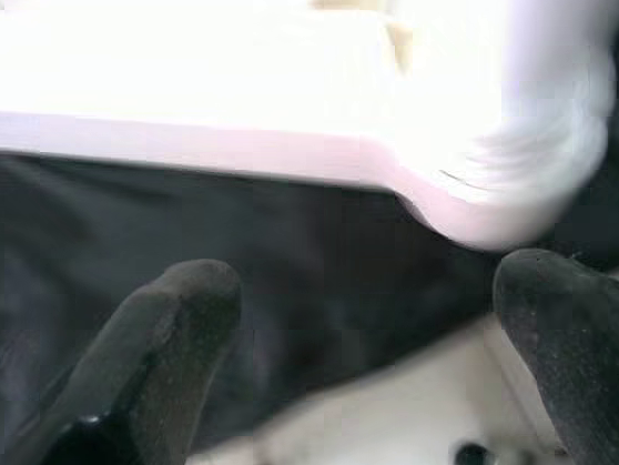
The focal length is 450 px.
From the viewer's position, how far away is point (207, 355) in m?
0.085

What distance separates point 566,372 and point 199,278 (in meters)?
0.068

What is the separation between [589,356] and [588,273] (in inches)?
0.65

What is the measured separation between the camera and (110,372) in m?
0.061

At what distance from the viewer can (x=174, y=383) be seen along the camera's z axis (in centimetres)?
7.0

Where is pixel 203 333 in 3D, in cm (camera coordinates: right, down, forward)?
(-1.9, 1.8, 8.2)

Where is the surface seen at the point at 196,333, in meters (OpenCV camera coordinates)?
(-0.019, 0.018, 0.079)

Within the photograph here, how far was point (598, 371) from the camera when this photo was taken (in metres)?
0.067

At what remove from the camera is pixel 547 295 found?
0.080 metres

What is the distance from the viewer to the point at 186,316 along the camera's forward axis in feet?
0.245

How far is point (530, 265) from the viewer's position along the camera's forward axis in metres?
0.089

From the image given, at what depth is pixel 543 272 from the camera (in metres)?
0.084

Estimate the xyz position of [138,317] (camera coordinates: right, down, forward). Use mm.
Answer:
(-26, 13, 70)

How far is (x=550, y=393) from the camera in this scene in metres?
0.081
